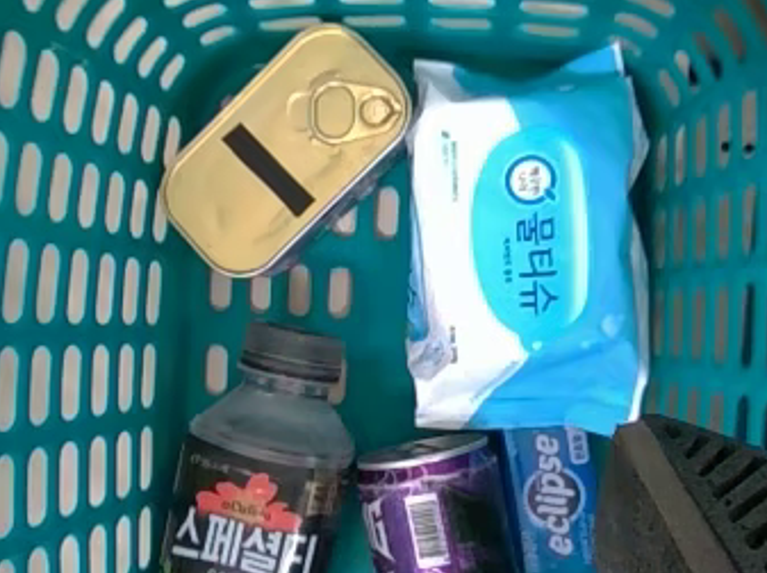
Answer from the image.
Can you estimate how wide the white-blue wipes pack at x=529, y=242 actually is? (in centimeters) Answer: 8.4 cm
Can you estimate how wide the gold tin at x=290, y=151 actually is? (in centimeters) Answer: 5.9 cm
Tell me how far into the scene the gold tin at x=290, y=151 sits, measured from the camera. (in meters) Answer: 0.339 m
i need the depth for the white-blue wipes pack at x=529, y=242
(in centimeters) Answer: 33.0 cm
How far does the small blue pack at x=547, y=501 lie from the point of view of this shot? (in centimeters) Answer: 35.8 cm
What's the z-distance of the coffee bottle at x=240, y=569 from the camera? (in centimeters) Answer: 32.9 cm
